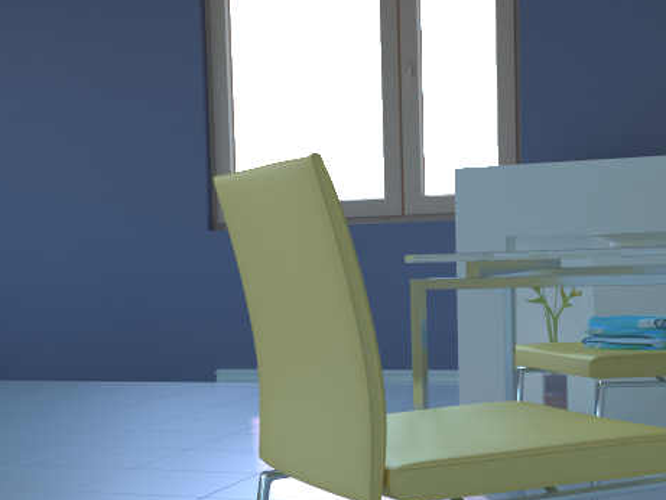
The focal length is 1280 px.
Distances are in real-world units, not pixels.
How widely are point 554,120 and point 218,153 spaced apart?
5.11 ft

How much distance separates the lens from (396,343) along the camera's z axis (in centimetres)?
570

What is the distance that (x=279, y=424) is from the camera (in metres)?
1.53

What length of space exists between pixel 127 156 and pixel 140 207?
0.82ft

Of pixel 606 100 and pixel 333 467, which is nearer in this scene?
pixel 333 467

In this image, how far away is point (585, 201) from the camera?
10.6ft

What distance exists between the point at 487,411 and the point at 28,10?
511cm

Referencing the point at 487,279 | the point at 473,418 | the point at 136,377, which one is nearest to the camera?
the point at 473,418

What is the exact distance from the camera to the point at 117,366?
618cm

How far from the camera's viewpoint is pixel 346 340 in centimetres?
135

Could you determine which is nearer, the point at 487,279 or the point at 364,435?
the point at 364,435

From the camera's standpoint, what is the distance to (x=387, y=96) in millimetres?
5749

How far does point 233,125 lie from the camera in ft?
19.8

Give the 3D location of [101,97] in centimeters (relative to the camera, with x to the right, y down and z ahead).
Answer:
(-111, -73, 619)

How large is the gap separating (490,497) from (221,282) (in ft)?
10.2

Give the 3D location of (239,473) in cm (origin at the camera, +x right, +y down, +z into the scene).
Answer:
(-26, 61, 347)

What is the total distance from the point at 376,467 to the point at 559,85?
431 cm

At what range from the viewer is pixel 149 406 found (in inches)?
200

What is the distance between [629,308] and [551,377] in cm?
26

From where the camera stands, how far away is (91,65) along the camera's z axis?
20.3 feet

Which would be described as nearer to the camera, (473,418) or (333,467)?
(333,467)

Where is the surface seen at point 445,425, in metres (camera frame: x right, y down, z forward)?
(0.14, 0.22, 1.62)

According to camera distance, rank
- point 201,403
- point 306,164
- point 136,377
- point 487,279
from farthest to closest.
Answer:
point 136,377 > point 201,403 > point 487,279 > point 306,164
